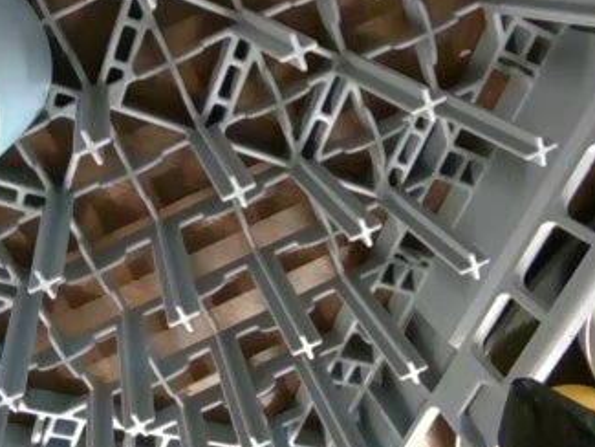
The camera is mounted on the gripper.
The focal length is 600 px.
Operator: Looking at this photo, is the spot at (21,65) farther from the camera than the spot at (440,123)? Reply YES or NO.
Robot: NO
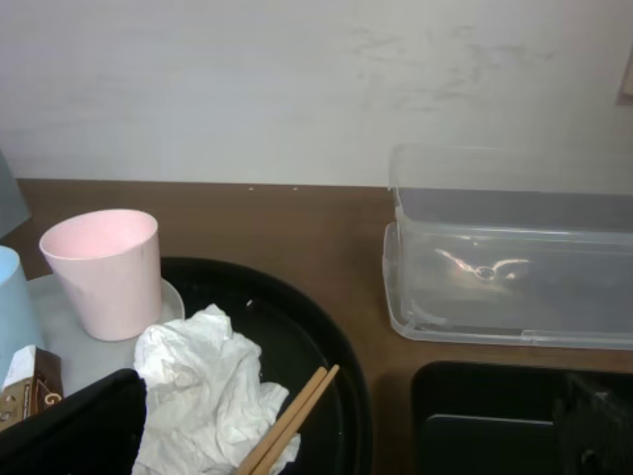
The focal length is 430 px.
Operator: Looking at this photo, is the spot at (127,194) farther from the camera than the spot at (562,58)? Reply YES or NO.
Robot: YES
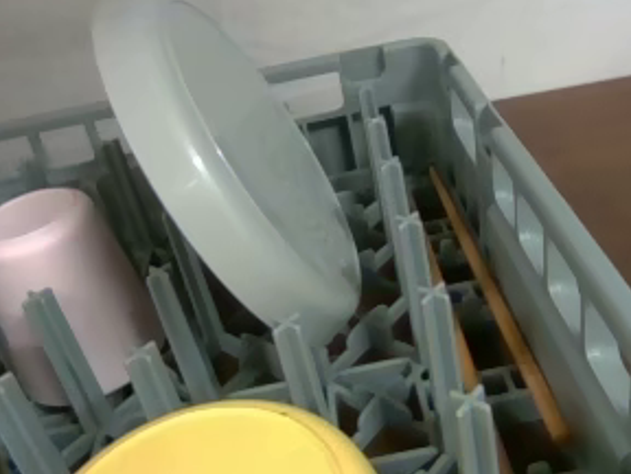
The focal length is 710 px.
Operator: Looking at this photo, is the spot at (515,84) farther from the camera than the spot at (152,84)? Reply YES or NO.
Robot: YES
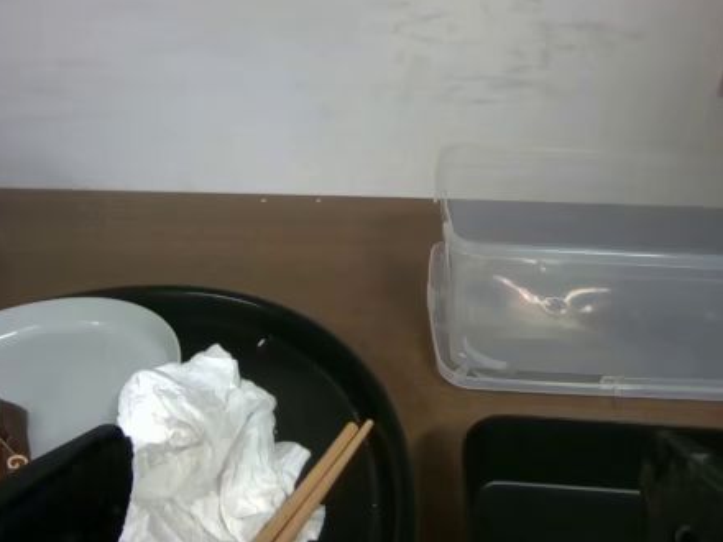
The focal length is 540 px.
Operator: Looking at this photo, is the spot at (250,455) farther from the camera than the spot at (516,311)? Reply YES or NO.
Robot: NO
